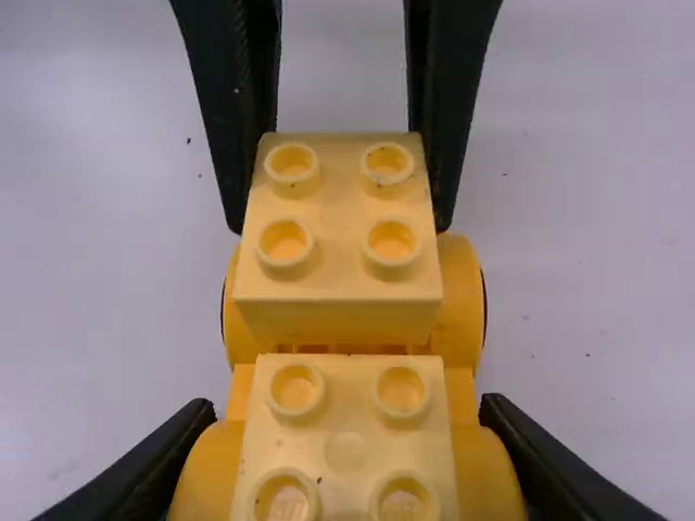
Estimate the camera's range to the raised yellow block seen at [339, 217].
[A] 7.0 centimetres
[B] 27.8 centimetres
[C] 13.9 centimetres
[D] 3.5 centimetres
A
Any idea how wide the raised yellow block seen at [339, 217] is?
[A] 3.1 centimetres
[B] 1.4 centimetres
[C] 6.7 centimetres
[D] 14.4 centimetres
A
